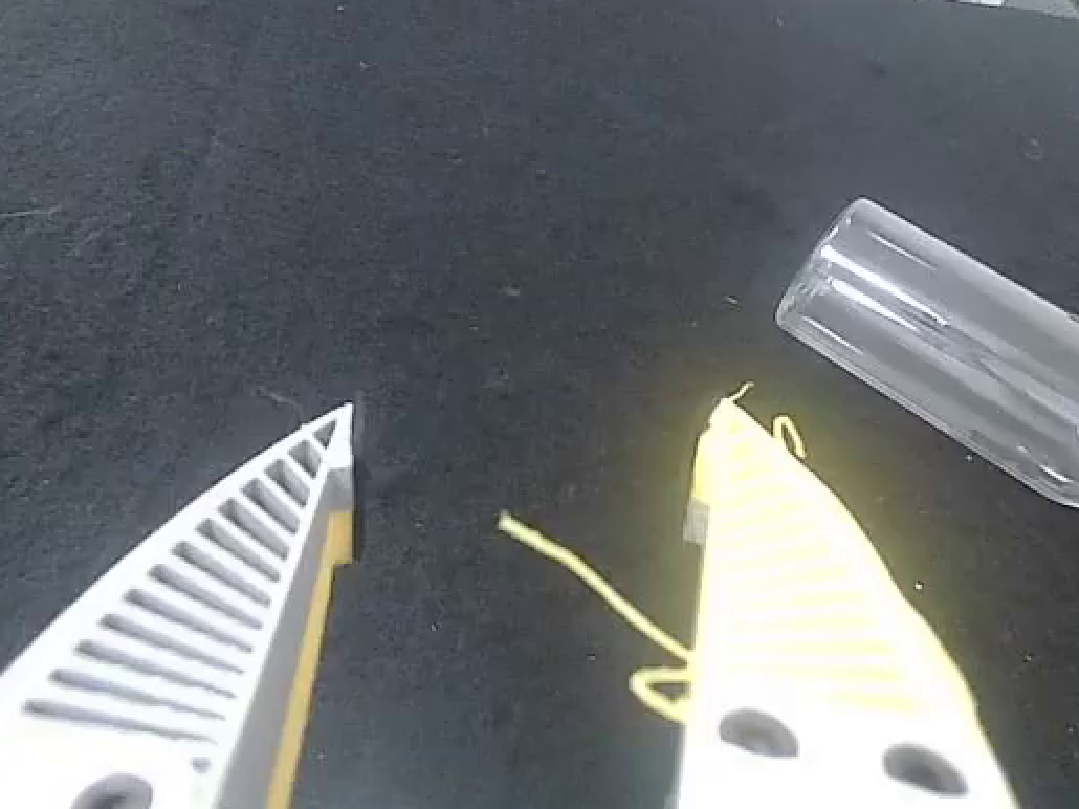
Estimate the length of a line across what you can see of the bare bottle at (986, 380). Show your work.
Real span ≈ 4.2 cm
Edge pixels: (954, 437), (1036, 294)
Span in pixels = √((1036 − 954)² + (437 − 294)²) = 165 px
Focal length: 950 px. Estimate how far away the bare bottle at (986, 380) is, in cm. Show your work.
Distance from the camera = focal length × real span ÷ span in pixels = 950 × 4.2 ÷ 165 = 24.2 cm
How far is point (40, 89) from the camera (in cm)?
30.8
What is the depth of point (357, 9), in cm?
36.1
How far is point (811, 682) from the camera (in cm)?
8.6
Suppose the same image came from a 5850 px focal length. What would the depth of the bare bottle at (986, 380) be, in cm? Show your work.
Distance from the camera = focal length × real span ÷ span in pixels = 5850 × 4.2 ÷ 165 = 148.9 cm
